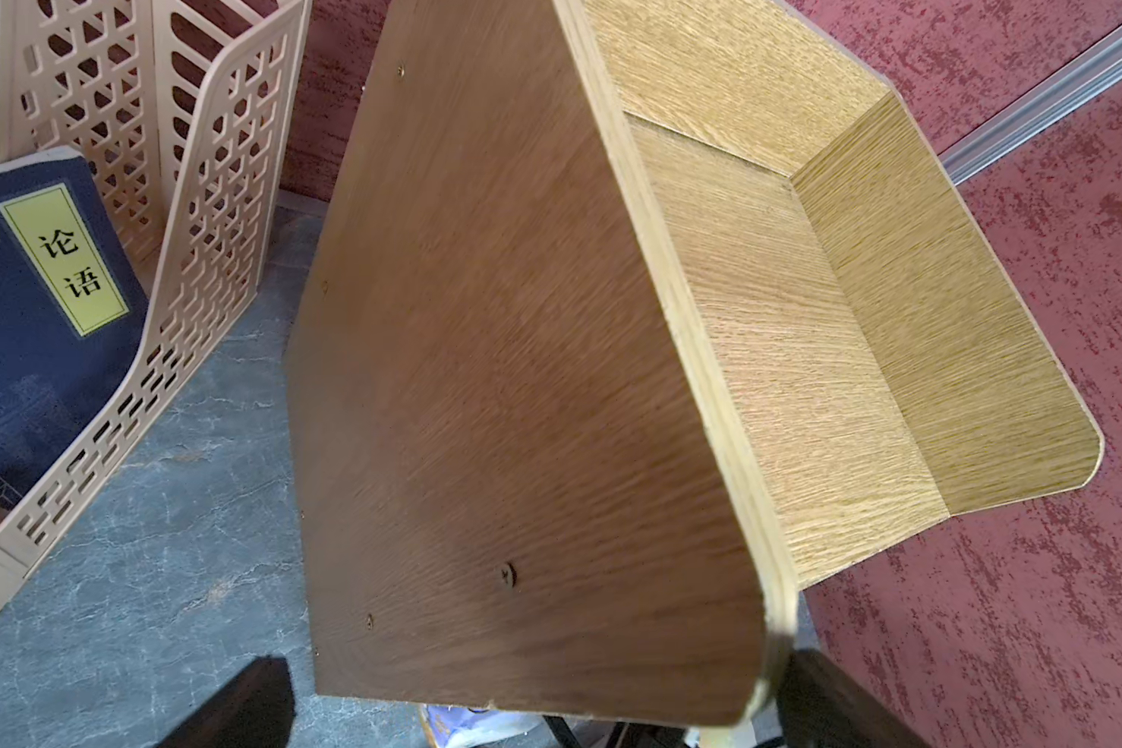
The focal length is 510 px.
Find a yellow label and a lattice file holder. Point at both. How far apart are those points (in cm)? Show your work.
Yellow label: pixel (42, 216), depth ≈ 27.2 cm
Lattice file holder: pixel (149, 33), depth ≈ 29.5 cm
Difference in the image plane ≈ 11.3 cm
Depth difference = 29.5 − 27.2 = 2.3 cm
Total distance = √(difference in the image plane² + depth difference²) = √(11.3² + 2.3²) = 11.5 cm
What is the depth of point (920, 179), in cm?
32.4
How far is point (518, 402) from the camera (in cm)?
14.6
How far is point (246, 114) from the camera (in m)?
0.276
